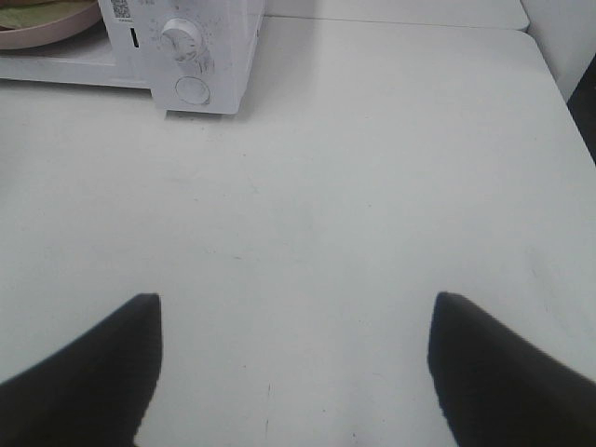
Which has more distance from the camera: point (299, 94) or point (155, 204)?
point (299, 94)
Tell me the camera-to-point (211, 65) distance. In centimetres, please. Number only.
47
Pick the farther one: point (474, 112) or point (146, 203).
point (474, 112)
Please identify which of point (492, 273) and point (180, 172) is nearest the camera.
point (492, 273)
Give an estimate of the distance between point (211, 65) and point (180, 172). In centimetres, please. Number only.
11
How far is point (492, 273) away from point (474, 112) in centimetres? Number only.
23
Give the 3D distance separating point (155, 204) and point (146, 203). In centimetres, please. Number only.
1
